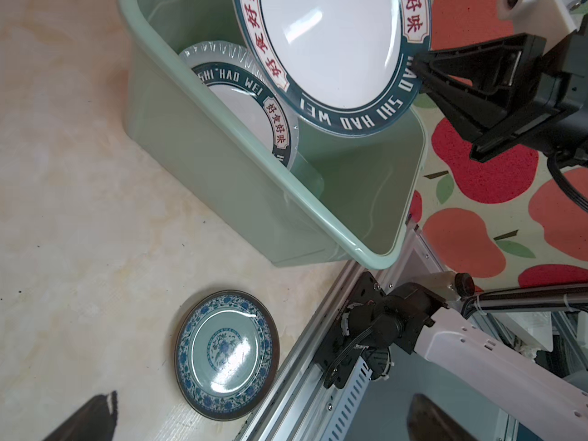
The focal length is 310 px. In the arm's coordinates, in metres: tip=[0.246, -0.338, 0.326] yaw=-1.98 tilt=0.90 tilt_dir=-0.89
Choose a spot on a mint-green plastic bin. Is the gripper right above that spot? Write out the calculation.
Mint-green plastic bin: pixel (192, 129)
Where the gripper would land: (124, 355)
Error right in the picture ≈ 0.023 m
Error up in the picture ≈ 0.211 m
Picture right, in the arm's axes = (cos(yaw), sin(yaw)) = (cos(-1.98), sin(-1.98)) = (-0.398, -0.917)
Picture up, in the arm's axes = (-sin(yaw), cos(yaw)) = (0.917, -0.398)
Move = error right · picture right + error up · picture up = 0.023 · (-0.398, -0.917) + 0.211 · (0.917, -0.398) = (0.184, -0.105) m
New position = tip + move = (0.246, -0.338) + (0.184, -0.105) = (0.430, -0.443) m
Distance to move = √(0.184² + (-0.105)²) = 0.212 m
Lined up (within 0.02 m)? 0.212 ≥ 0.02, so no
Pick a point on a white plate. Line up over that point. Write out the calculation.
White plate: pixel (334, 26)
Where the gripper would land: (124, 355)
Error right in the picture ≈ 0.075 m
Error up in the picture ≈ 0.216 m
Picture right, in the arm's axes = (cos(yaw), sin(yaw)) = (cos(-1.98), sin(-1.98)) = (-0.398, -0.917)
Picture up, in the arm's axes = (-sin(yaw), cos(yaw)) = (0.917, -0.398)
Move = error right · picture right + error up · picture up = 0.075 · (-0.398, -0.917) + 0.216 · (0.917, -0.398) = (0.168, -0.155) m
New position = tip + move = (0.246, -0.338) + (0.168, -0.155) = (0.414, -0.493) m
Distance to move = √(0.168² + (-0.155)²) = 0.229 m
Lined up already (within 0.02 m)? 0.229 ≥ 0.02, so no
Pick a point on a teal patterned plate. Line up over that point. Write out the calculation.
Teal patterned plate: pixel (228, 335)
Where the gripper would land: (124, 355)
Error right in the picture ≈ 0.130 m
Error up in the picture ≈ 0.019 m
Picture right, in the arm's axes = (cos(yaw), sin(yaw)) = (cos(-1.98), sin(-1.98)) = (-0.398, -0.917)
Picture up, in the arm's axes = (-sin(yaw), cos(yaw)) = (0.917, -0.398)
Move = error right · picture right + error up · picture up = 0.130 · (-0.398, -0.917) + 0.019 · (0.917, -0.398) = (-0.034, -0.127) m
New position = tip + move = (0.246, -0.338) + (-0.034, -0.127) = (0.212, -0.465) m
Distance to move = √((-0.034)² + (-0.127)²) = 0.131 m
Lined up already (within 0.02 m)? 0.131 ≥ 0.02, so no
